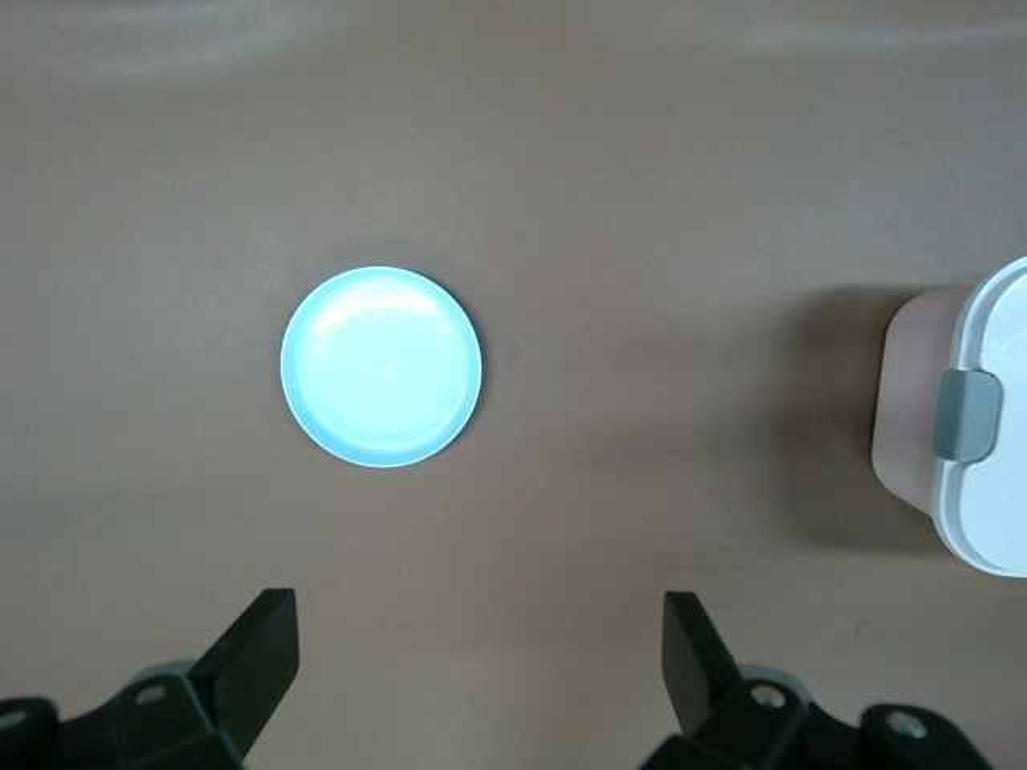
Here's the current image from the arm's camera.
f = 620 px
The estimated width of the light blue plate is 18.6 cm.
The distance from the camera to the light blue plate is 58.3 cm.
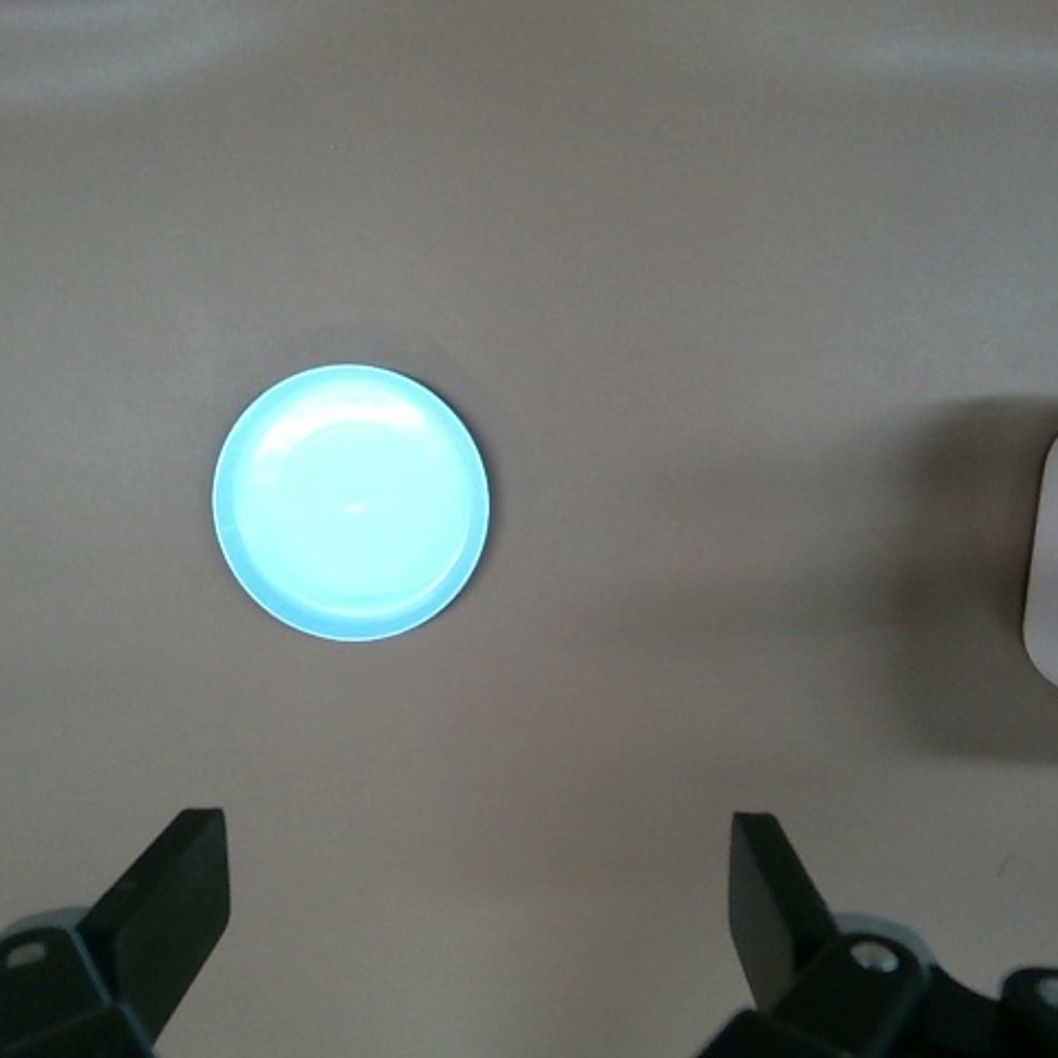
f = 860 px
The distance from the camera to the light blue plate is 58.4 cm.
